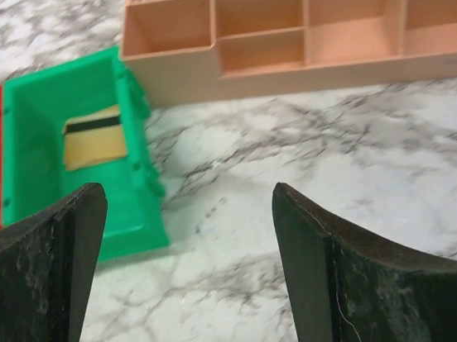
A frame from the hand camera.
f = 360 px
how far is the hand from the green bin at (79, 87) at the finger tips
I need it in mm. A rough figure will do.
247 millimetres.
